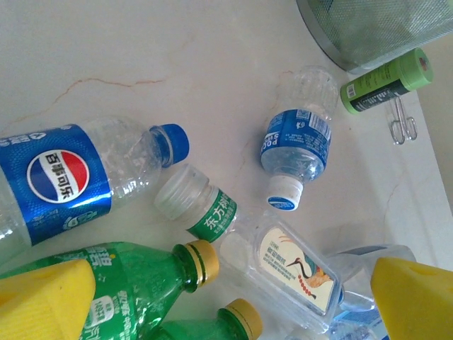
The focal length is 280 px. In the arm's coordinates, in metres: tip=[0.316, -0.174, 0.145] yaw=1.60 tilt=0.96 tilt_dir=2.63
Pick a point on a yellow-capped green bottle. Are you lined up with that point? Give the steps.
Yellow-capped green bottle: at (141, 276)
Where the gripper would land, going straight down: (150, 270)
Gap right in the picture ~ -0.006 m
Gap up in the picture ~ -0.003 m
Picture right, in the arm's axes = (cos(yaw), sin(yaw)) = (cos(1.60), sin(1.60)) = (-0.029, 1.000)
Picture up, in the arm's axes = (-sin(yaw), cos(yaw)) = (-1.000, -0.029)
Move = gap right * picture right + gap up * picture up = -0.006 * (-0.029, 1.000) + (-0.003) * (-1.000, -0.029) = (0.003, -0.006) m
Goal = tip + move = (0.316, -0.174) + (0.003, -0.006) = (0.319, -0.180) m
Length of the move = sqrt(0.003**2 + (-0.006)**2) = 0.007 m
Lined up (within 0.02 m)? 0.007 < 0.02, so yes
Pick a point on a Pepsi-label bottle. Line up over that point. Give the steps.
Pepsi-label bottle: at (64, 178)
Where the gripper would land, going straight down: (150, 270)
Gap right in the picture ~ -0.049 m
Gap up in the picture ~ 0.043 m
Picture right, in the arm's axes = (cos(yaw), sin(yaw)) = (cos(1.60), sin(1.60)) = (-0.029, 1.000)
Picture up, in the arm's axes = (-sin(yaw), cos(yaw)) = (-1.000, -0.029)
Move = gap right * picture right + gap up * picture up = -0.049 * (-0.029, 1.000) + 0.043 * (-1.000, -0.029) = (-0.042, -0.050) m
Goal = tip + move = (0.316, -0.174) + (-0.042, -0.050) = (0.274, -0.224) m
Length of the move = sqrt((-0.042)**2 + (-0.050)**2) = 0.065 m
Lined up before moving (within 0.02 m)? 0.065 >= 0.02, so no
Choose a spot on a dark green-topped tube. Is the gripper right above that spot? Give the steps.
Dark green-topped tube: at (386, 81)
Where the gripper would land, going straight down: (150, 270)
Gap right in the picture ~ 0.296 m
Gap up in the picture ~ 0.233 m
Picture right, in the arm's axes = (cos(yaw), sin(yaw)) = (cos(1.60), sin(1.60)) = (-0.029, 1.000)
Picture up, in the arm's axes = (-sin(yaw), cos(yaw)) = (-1.000, -0.029)
Move = gap right * picture right + gap up * picture up = 0.296 * (-0.029, 1.000) + 0.233 * (-1.000, -0.029) = (-0.242, 0.289) m
Goal = tip + move = (0.316, -0.174) + (-0.242, 0.289) = (0.074, 0.115) m
Length of the move = sqrt((-0.242)**2 + 0.289**2) = 0.377 m
Lined up (within 0.02 m)? 0.377 >= 0.02, so no
